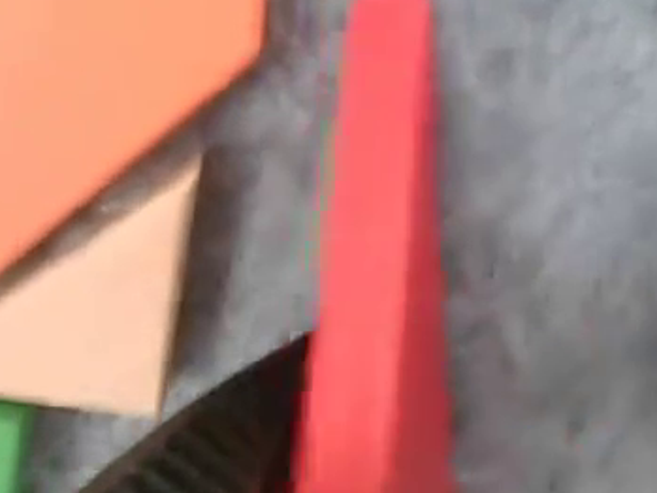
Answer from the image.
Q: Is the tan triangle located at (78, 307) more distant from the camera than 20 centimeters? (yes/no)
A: no
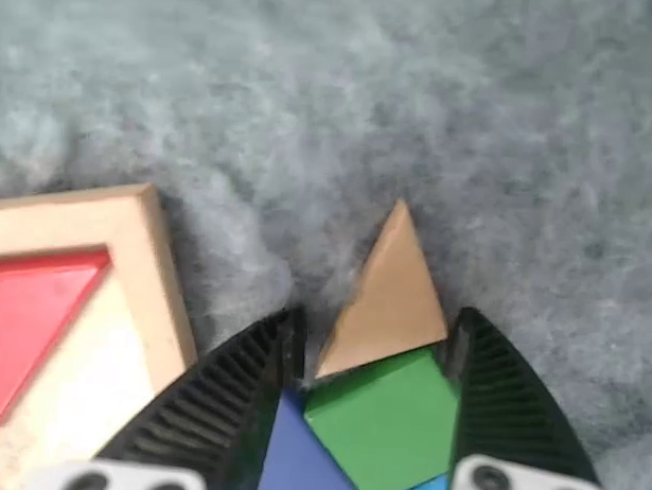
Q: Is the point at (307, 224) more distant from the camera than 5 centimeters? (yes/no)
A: yes
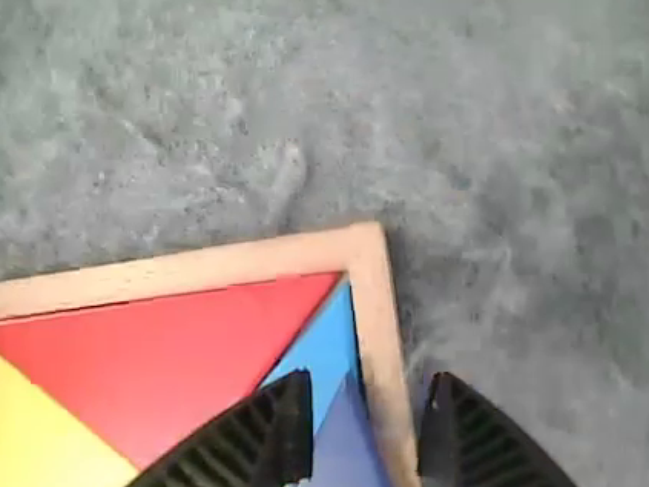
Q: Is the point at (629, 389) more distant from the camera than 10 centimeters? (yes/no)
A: yes
